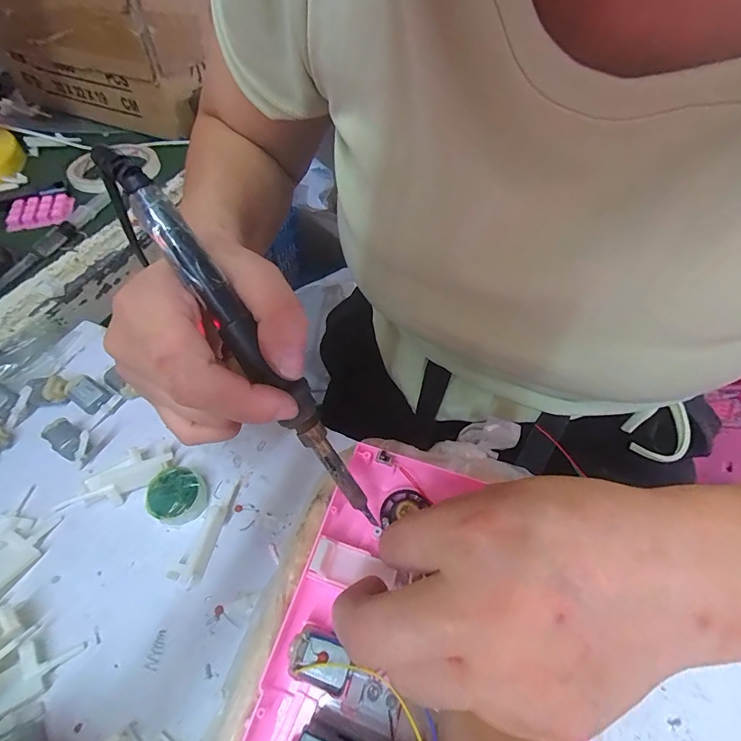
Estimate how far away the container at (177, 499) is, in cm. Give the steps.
Opposite edges: (145, 495), (209, 495)
Physical size across the view ≈ 4.0 cm
Size in pixels = 209 - 145 = 64 px
Focal length ≈ 410 px
Depth = focal length × physical size / size in pixels = 410 × 4.0 / 64 = 25.6 cm
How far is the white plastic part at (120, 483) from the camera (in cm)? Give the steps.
Opposite edges: (61, 511), (159, 447)
Physical size across the view ≈ 7.5 cm
Size in pixels = √((159 - 61)² + (511 - 447)²) = 117 px
Depth = focal length × physical size / size in pixels = 410 × 7.5 / 117 = 26.3 cm
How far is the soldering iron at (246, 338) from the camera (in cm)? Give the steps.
Opposite edges: (92, 147), (377, 526)
Physical size across the view ≈ 20.5 cm
Size in pixels = √((377 - 92)² + (526 - 147)²) = 474 px
Depth = focal length × physical size / size in pixels = 410 × 20.5 / 474 = 17.7 cm
